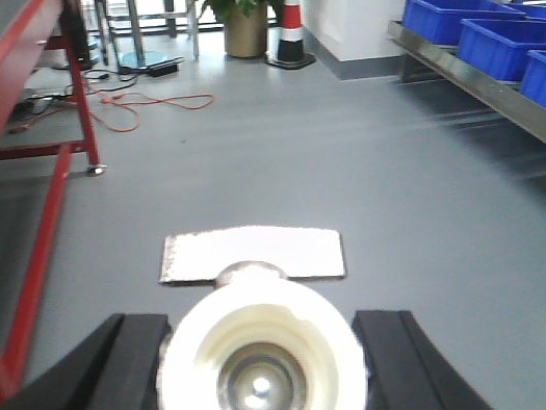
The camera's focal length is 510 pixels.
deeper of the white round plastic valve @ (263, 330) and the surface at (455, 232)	surface at (455, 232)
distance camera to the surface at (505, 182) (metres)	2.17
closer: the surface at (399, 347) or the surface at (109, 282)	surface at (399, 347)
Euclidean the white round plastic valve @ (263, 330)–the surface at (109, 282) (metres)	1.67
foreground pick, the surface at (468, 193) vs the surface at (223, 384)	surface at (223, 384)
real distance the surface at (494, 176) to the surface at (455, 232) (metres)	0.44
